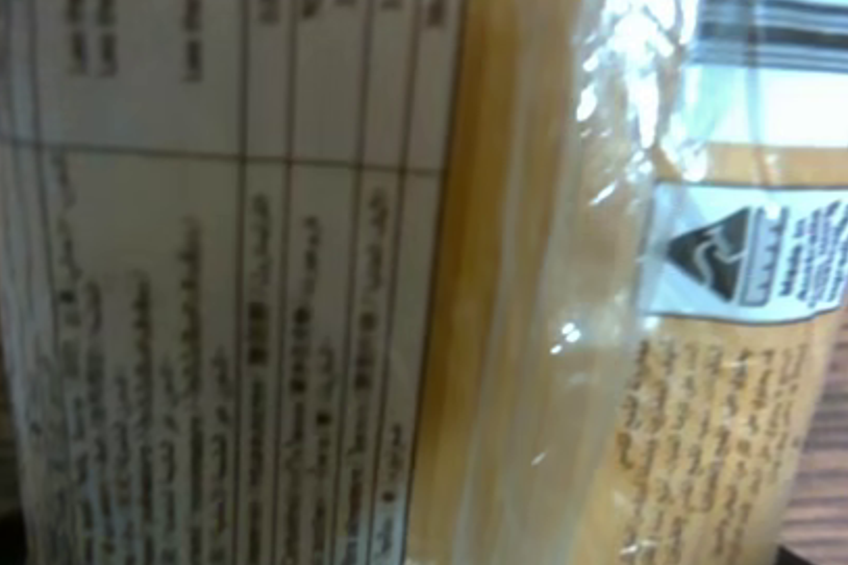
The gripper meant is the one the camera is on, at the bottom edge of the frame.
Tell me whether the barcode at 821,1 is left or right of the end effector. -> Hmm, right.
